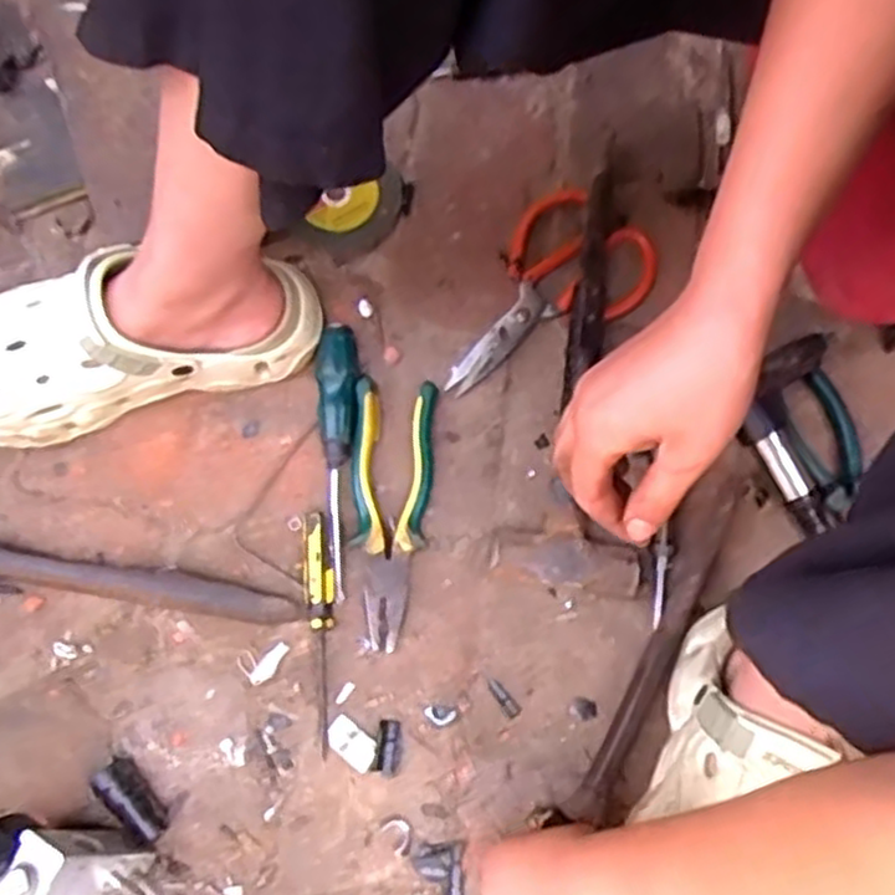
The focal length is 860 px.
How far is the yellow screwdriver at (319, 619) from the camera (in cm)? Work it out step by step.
Edges: (310, 513), (327, 754)
Actual size parallel to the image plane: about 16.5 cm
Apparent size = sqrt((327 - 310)^2 + (754 - 513)^2) = 242 px
Distance = focal length * actual size / apparent size = 860 * 16.5 / 242 = 58.6 cm
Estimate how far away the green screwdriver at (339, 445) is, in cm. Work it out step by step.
Edges: (336, 324), (336, 601)
Actual size parallel to the image plane: about 19.6 cm
Apparent size = 601 - 324 = 277 px
Distance = focal length * actual size / apparent size = 860 * 19.6 / 277 = 60.9 cm
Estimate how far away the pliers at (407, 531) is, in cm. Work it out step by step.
Edges: (438, 387), (369, 649)
Actual size parallel to the image plane: about 19.1 cm
Apparent size = sqrt((438 - 369)^2 + (649 - 387)^2) = 271 px
Distance = focal length * actual size / apparent size = 860 * 19.1 / 271 = 60.6 cm
